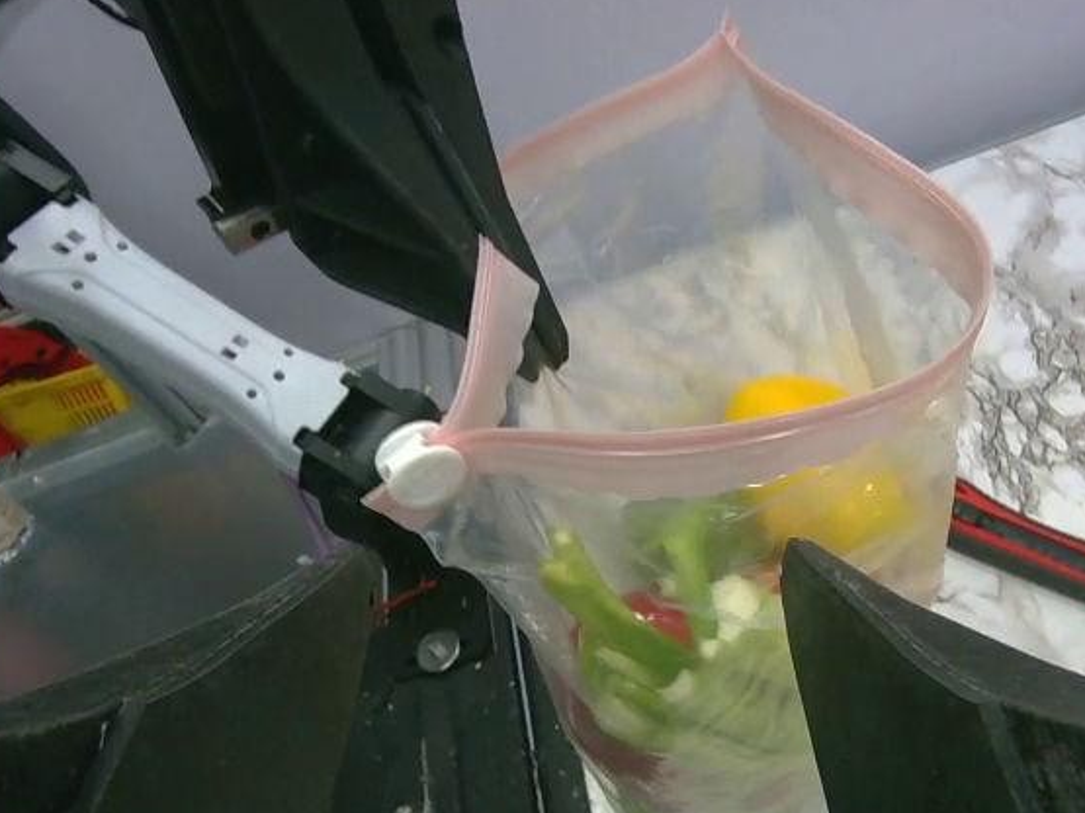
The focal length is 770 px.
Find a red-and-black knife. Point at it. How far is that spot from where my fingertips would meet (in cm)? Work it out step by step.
Where the fingertips would meet: at (573, 561), depth ≈ 14.9 cm
Red-and-black knife: at (994, 534), depth ≈ 43.1 cm
Forward = object depth - fingertip depth = 43.1 - 14.9 = 28.2 cm
Right of the fingertips ≈ 22.6 cm
Down from the fingertips ≈ 2.3 cm
Total distance = √(forward² + right² + down²) = √(28.2² + 22.6² + 2.3²) = 36.2 cm
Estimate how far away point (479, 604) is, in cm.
51.6
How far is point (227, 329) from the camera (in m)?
0.44
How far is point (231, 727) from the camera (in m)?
0.09
